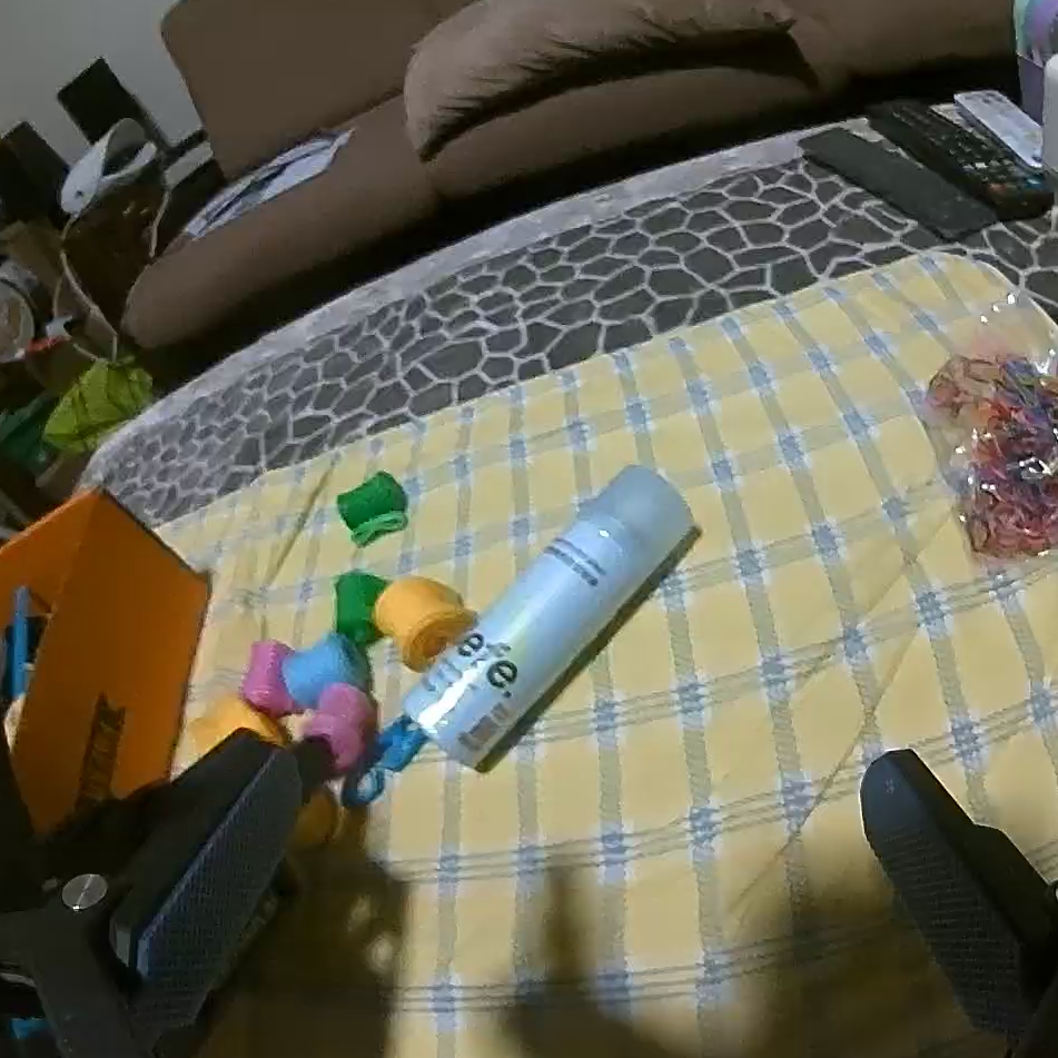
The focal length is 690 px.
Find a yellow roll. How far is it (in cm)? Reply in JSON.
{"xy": [421, 615], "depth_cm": 25.1}
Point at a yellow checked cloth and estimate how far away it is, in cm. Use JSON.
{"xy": [612, 992], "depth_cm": 17.0}
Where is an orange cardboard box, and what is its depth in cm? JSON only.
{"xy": [125, 605], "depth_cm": 27.9}
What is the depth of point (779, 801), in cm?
18.9
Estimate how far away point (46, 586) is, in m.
0.33
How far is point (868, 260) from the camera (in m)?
0.32
